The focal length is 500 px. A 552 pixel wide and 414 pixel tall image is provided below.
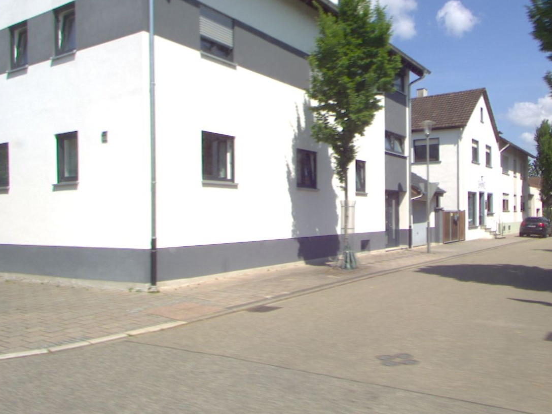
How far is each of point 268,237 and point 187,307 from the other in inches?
197

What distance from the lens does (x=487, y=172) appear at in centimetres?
3231

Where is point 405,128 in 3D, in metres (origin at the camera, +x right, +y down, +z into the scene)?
(5.64, -3.29, 21.25)

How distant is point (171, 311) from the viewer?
27.9ft

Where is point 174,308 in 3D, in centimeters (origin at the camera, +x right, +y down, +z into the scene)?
(-174, 168, 878)

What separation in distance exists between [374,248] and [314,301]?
986cm

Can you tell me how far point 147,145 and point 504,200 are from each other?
3375 centimetres

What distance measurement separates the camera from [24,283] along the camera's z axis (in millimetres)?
12481

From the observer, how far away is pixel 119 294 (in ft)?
33.5

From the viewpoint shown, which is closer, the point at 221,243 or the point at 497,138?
the point at 221,243

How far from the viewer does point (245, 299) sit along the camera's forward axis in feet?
31.2

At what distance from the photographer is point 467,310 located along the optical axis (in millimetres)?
7522

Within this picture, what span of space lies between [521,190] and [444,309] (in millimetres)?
39328

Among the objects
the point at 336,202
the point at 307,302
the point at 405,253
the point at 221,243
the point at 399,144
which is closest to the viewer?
the point at 307,302

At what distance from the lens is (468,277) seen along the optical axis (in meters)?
11.4

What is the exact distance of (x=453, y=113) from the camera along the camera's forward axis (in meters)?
30.0

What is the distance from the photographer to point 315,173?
51.3 feet

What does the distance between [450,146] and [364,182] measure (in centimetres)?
1299

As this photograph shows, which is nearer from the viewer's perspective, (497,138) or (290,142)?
(290,142)

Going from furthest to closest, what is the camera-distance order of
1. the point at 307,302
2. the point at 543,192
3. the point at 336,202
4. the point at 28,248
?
the point at 543,192
the point at 336,202
the point at 28,248
the point at 307,302

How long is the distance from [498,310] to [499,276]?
424 centimetres

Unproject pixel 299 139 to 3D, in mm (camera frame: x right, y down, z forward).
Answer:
(730, -1921, 14788)

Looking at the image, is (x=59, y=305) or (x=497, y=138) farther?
(x=497, y=138)
